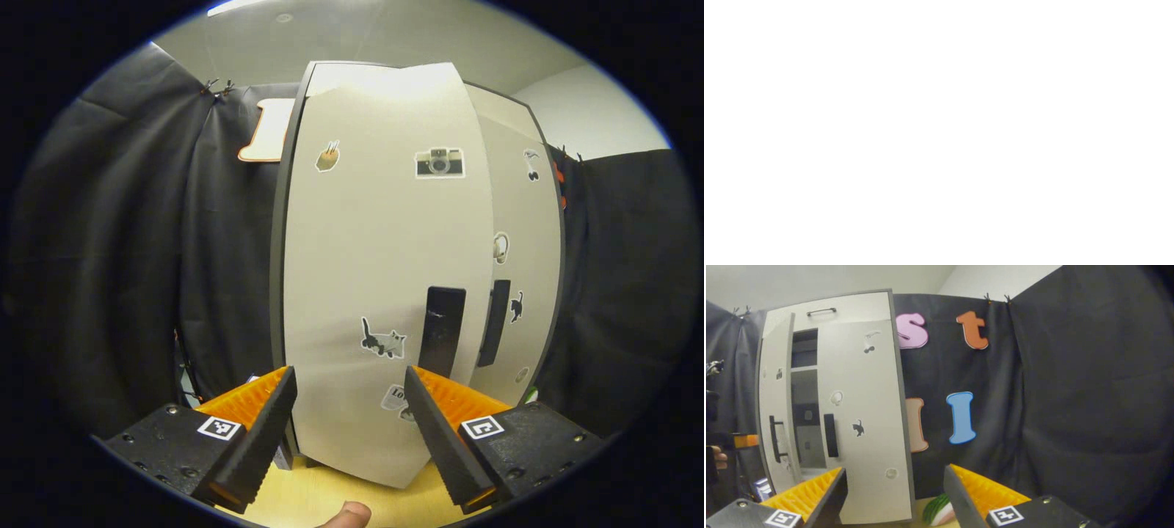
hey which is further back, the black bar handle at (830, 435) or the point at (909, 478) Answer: The point at (909, 478)
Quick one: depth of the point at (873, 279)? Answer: Around 188.7 centimeters
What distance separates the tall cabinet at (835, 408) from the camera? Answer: Around 52.6 centimeters
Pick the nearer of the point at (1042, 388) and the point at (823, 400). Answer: The point at (823, 400)
